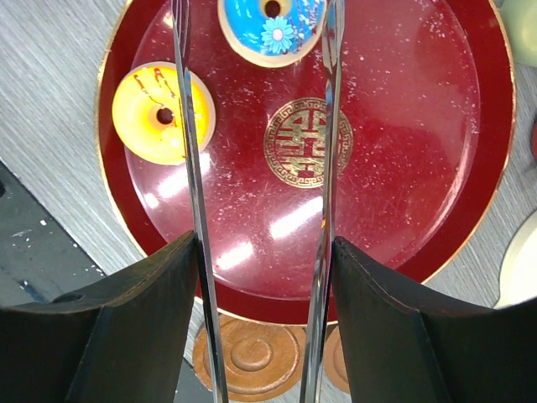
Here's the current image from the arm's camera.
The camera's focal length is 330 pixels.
> With x set to the blue donut at (263, 38)'s center column, would img[:, x:] contain the yellow donut at (146, 105)'s center?
no
> Scanning the camera image from right to left, does the yellow donut at (146, 105) show up earlier than the gripper?
no
> Turn the image a quarter turn counterclockwise. Which of the yellow donut at (146, 105) or the blue donut at (263, 38) would then be further left?
the blue donut
> Sliding a ruler held flat across the picture from its top edge downward, which of the blue donut at (263, 38) or the yellow donut at (146, 105) does the ruler reach first?
the blue donut
